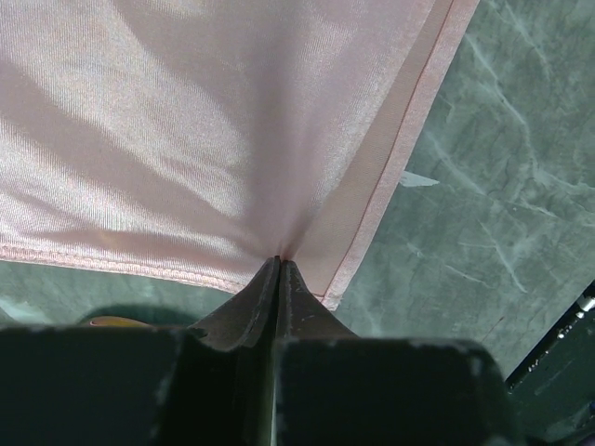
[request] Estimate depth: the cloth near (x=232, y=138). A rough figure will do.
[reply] 5 inches.
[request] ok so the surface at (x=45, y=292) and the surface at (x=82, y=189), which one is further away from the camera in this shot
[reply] The surface at (x=45, y=292).
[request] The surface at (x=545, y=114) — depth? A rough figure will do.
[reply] 5 inches.
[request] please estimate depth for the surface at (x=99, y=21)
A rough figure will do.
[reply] 4 inches.
